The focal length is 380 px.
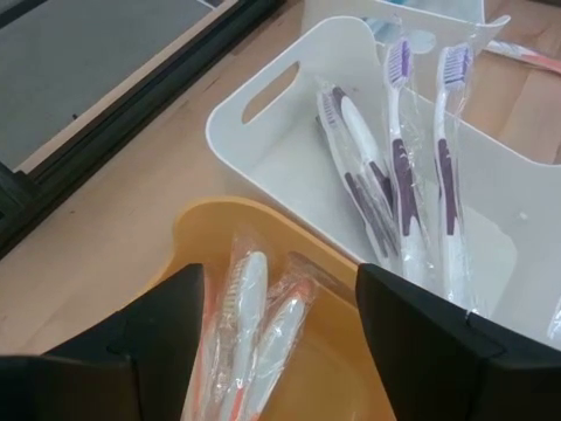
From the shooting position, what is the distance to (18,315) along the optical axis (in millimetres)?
202

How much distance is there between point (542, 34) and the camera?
0.395 metres

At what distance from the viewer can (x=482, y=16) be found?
0.303 metres

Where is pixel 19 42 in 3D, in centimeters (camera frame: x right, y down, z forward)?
(-103.9, -66.8, 142.2)

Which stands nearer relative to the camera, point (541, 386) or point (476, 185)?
point (541, 386)

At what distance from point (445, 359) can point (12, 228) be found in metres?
0.237

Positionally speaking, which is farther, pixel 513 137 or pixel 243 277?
pixel 513 137

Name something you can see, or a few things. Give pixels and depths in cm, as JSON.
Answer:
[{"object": "white rectangular plastic bin", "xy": [531, 186], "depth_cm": 24.0}, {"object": "orange plastic bin", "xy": [198, 228], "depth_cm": 17.3}]

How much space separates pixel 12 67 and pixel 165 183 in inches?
60.90

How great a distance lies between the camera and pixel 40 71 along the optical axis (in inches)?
53.84

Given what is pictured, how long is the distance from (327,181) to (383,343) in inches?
7.29

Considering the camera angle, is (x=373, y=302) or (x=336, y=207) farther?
(x=336, y=207)

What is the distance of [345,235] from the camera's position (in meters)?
0.251

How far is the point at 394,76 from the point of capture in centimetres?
23.6

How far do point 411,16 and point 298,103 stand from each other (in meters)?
0.092

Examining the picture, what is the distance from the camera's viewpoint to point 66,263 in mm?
220

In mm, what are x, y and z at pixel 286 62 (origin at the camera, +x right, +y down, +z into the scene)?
(3, -85, 219)

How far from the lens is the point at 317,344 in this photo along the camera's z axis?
215mm
